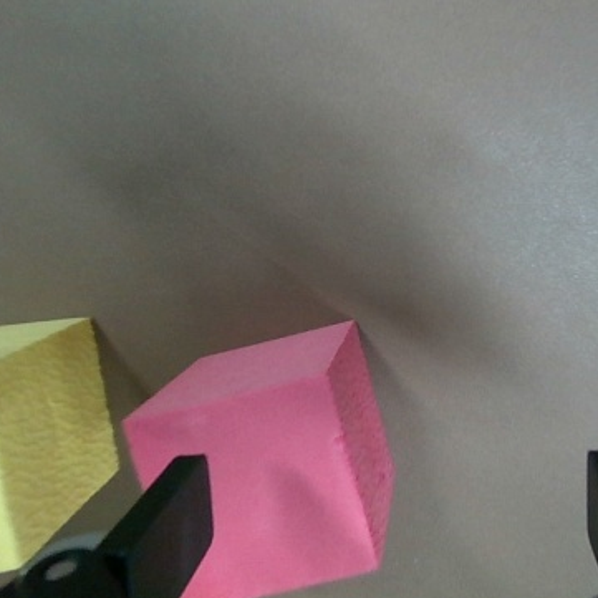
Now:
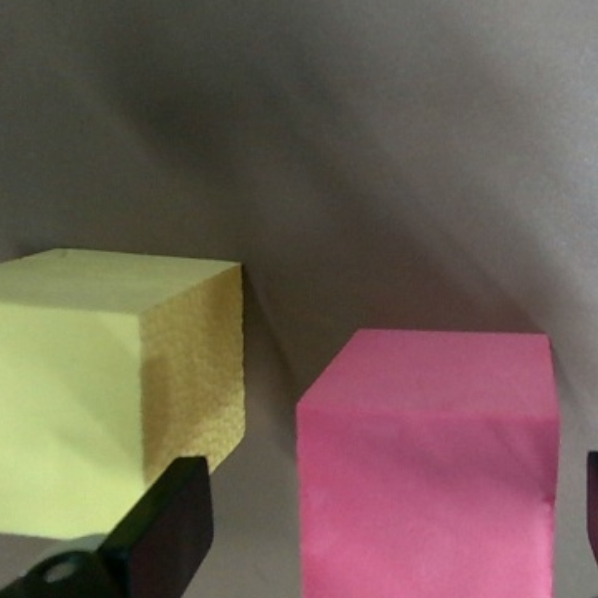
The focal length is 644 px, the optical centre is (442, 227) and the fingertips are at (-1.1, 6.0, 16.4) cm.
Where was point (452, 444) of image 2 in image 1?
[253, 417]
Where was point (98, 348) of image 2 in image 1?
out of view
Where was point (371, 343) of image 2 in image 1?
[205, 364]
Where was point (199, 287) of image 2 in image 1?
[45, 341]
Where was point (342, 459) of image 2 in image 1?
[168, 455]
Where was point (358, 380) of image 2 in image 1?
[182, 390]
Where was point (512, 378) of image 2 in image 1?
[306, 355]
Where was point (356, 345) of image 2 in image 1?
[193, 368]
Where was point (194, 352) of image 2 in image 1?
[48, 397]
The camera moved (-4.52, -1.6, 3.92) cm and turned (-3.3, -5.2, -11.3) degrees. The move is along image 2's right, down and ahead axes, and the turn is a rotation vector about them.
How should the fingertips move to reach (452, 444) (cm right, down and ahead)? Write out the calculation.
Match in image 1: (253, 417)
Lens distortion: small
Corrected for the turn = (253, 417) rotated by (3.3, 5.2, 11.3) degrees = (288, 340)
Shift in x = 288 - 452 = -164 px
Pixels from centre = 288 - 442 = -154 px
Depth = (focal length × move right - pixels from centre × move ahead) / shift = (644 × (-4.52) - (-154) × 3.92) / (-164) = (-2910.88 - (-603.68)) / (-164) = -2307.2 / (-164) = 14.1 cm
Right of the camera = (x - centre x) × depth / focal length = (452 - 442) × 14.1 / 644 = 0.2 cm
Down from the camera = (y - centre y) × depth / focal length = (444 - 227) × 14.1 / 644 = 4.8 cm
Offset = (right, down, depth) - fingertips = (0.2, 4.8, 14.1) - (-1.1, 6.0, 16.4) = (1.3, -1.2, -2.3) cm
Between the fingers? maybe
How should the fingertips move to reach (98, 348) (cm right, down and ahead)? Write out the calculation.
Match in image 1: out of view, so can't triangulate
Depth ≈ 14.5 cm
Right of the camera = (x - centre x) × depth / focal length = (98 - 442) × 14.5 / 644 = -7.7 cm
Down from the camera = (y - centre y) × depth / focal length = (348 - 227) × 14.5 / 644 = 2.7 cm
Offset = (right, down, depth) - fingertips = (-7.7, 2.7, 14.5) - (-1.1, 6.0, 16.4) = (-6.6, -3.3, -1.9) cm
Between the fingers? no
